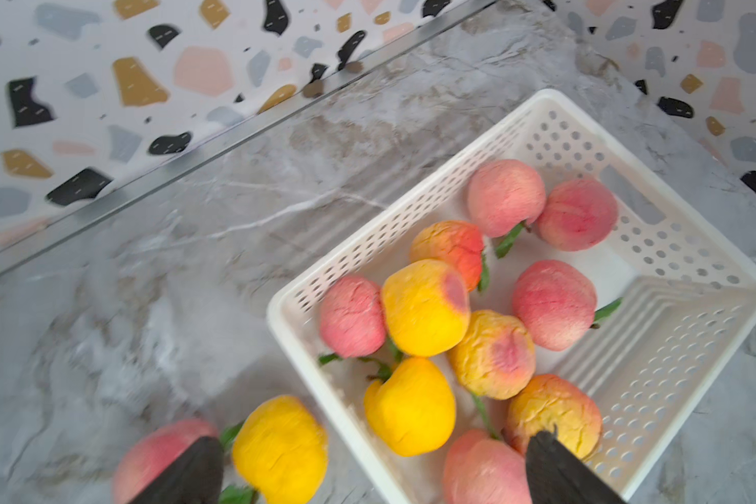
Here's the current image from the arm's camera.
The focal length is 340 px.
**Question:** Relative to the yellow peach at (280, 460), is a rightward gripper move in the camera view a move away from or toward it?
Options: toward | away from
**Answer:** away from

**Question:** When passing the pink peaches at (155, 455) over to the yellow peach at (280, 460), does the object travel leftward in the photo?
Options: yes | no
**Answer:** no

